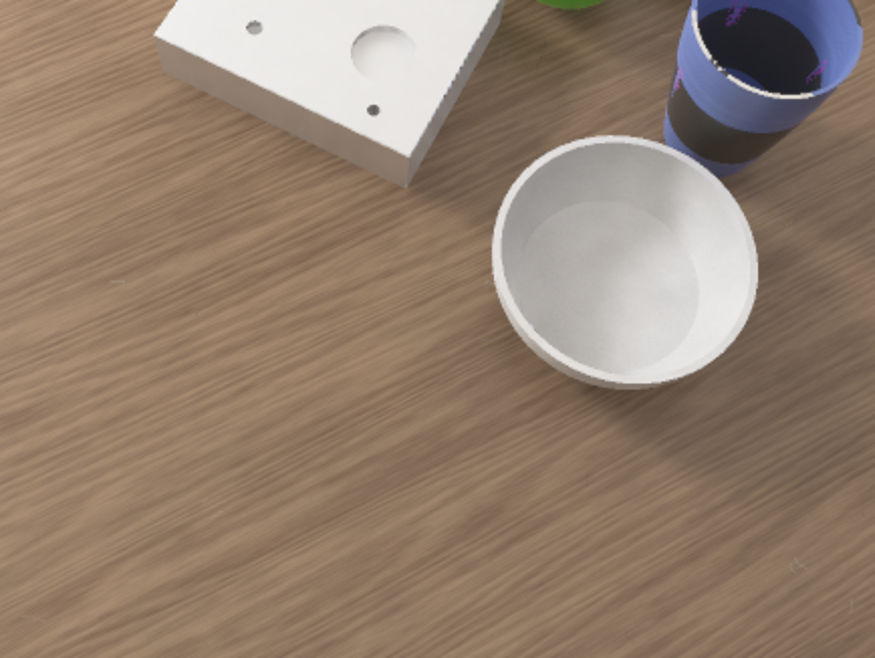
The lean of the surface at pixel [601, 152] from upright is 9°.
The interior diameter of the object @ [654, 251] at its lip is 9 centimeters.
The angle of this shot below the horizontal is 71°.
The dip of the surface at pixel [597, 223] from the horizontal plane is 0°.
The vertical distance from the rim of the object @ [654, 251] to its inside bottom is 3 centimeters.
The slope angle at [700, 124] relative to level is 82°.
